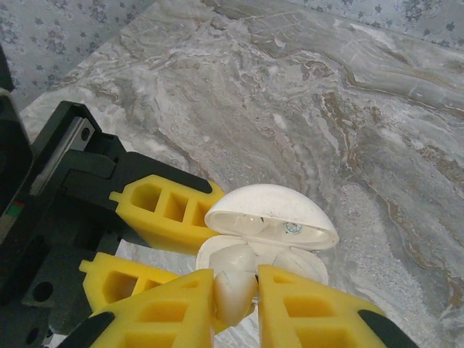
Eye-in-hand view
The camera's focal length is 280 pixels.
Query: how long the charging case lid @ x=264, y=213 is?
Result: 4.1 cm, roughly.
Query: Tell me the width of the charging case lid @ x=264, y=213 in the real world.
Result: The charging case lid @ x=264, y=213: about 2.2 cm.
